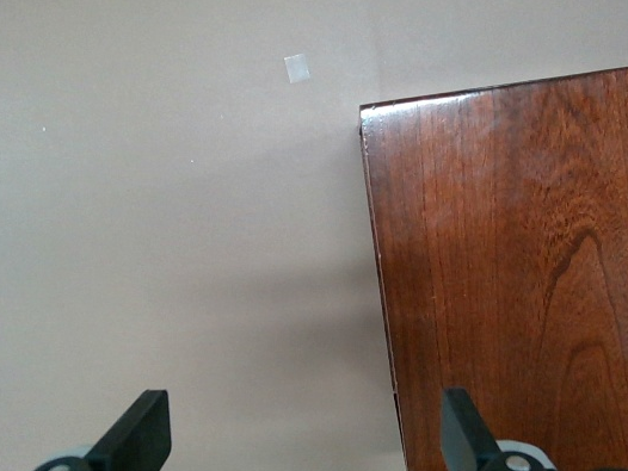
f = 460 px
| the box at <546, 274> distance to camera | 34.3 cm. |
| the spot at pixel <613, 154> distance to camera | 32.6 cm. |
| the spot at pixel <161, 146> distance to camera | 56.5 cm. |
| the spot at pixel <595, 313> distance to camera | 34.5 cm. |
| the spot at pixel <334, 254> distance to camera | 56.9 cm. |
| the spot at pixel <155, 426> distance to camera | 14.5 cm. |
| point-to-point distance the spot at pixel <155, 426>–the box at <546, 274> | 30.2 cm. |
| depth of the spot at pixel <5, 296> | 61.1 cm. |
